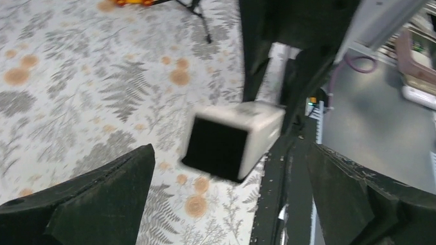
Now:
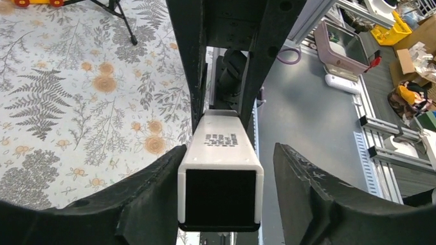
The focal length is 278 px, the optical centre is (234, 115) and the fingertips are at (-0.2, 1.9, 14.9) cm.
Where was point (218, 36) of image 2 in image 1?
[284, 35]
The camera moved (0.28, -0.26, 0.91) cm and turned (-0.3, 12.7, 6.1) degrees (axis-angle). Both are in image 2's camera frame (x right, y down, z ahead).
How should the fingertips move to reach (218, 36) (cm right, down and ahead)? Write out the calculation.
In image 1: (284, 35)
Lens distortion: small
With the camera's turn undone = (284, 35) rotated by (0.3, -12.7, -6.1) degrees = (213, 33)
Parallax in x = 213 - 218 = -5 px, too small to triangulate
Depth ≈ 21.3 cm
Right of the camera = (x - centre x) × depth / focal length = (218 - 234) × 21.3 / 278 = -1.2 cm
Down from the camera = (y - centre y) × depth / focal length = (36 - 115) × 21.3 / 278 = -6.1 cm
From the fingertips = (right, down, depth) - fingertips = (-1.2, -6.1, 21.3) - (-0.2, 1.9, 14.9) = (-1.0, -8.0, 6.4) cm
Between the fingers? no
